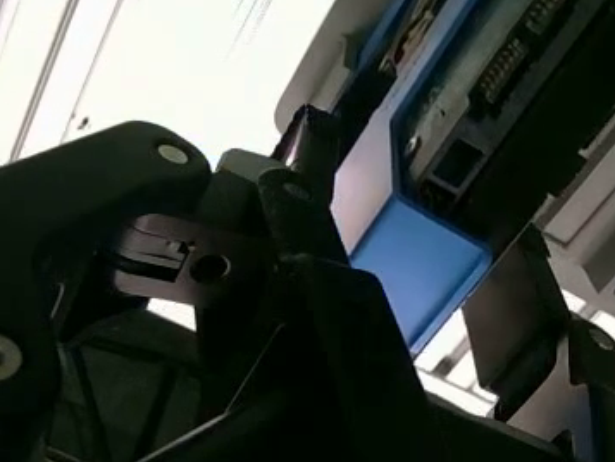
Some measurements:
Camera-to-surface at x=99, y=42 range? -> 27.2 centimeters.
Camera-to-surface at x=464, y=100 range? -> 11.5 centimeters.
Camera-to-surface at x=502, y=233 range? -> 12.2 centimeters.
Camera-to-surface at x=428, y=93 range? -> 13.4 centimeters.
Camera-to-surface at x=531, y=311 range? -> 12.3 centimeters.
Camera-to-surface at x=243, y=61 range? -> 27.0 centimeters.
